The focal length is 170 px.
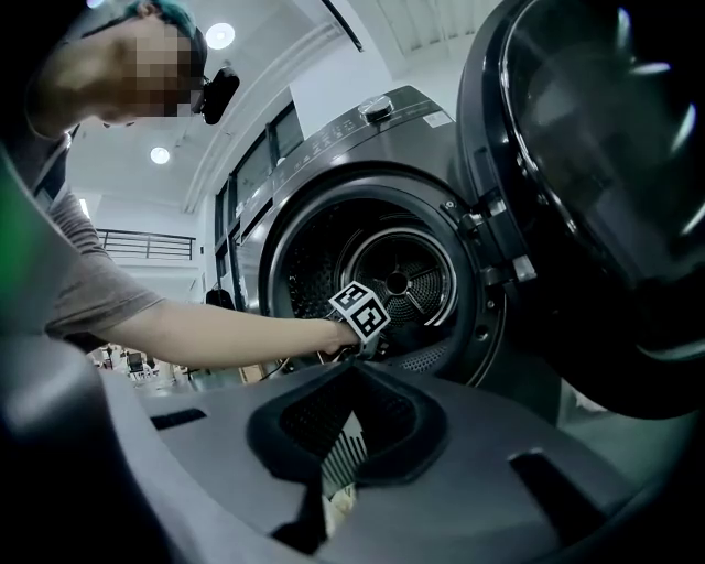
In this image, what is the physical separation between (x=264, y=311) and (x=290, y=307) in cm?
6.4

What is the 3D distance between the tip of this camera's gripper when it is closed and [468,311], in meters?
0.179

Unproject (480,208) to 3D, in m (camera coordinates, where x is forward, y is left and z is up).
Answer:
(0.149, -0.143, 0.078)

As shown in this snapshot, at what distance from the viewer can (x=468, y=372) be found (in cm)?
18.4

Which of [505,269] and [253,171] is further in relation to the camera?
[253,171]

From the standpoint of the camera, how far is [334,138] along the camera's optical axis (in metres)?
0.269

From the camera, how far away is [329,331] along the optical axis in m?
0.273

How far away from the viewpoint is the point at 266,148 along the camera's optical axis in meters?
2.710

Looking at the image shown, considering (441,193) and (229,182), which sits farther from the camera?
(229,182)

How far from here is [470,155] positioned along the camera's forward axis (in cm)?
12.5

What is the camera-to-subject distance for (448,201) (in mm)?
195

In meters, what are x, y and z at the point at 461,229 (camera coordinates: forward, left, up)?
(0.186, -0.140, 0.063)

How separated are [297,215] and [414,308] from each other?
0.560 meters

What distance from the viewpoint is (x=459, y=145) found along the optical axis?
13.5 centimetres

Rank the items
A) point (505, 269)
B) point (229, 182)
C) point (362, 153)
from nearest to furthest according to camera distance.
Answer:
point (505, 269)
point (362, 153)
point (229, 182)

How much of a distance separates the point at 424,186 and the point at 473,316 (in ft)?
0.632

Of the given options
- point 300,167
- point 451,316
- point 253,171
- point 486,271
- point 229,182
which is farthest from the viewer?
point 229,182

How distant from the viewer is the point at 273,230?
0.351m

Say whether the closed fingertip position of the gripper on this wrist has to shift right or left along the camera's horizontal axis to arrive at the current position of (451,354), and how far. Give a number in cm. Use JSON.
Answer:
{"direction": "right", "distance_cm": 14.4}

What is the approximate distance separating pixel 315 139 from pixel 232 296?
342.9 centimetres

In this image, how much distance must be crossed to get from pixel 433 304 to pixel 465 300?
0.470 m

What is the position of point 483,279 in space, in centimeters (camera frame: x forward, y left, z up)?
(17.5, -16.3, -0.1)

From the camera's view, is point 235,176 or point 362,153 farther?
point 235,176

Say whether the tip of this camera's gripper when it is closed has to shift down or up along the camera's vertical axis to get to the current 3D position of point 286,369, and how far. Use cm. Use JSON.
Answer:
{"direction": "down", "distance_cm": 15.6}

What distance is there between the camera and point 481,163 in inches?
4.62

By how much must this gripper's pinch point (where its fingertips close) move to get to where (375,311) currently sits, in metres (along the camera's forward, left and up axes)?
(0.165, -0.046, -0.001)

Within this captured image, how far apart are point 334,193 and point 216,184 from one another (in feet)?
17.586
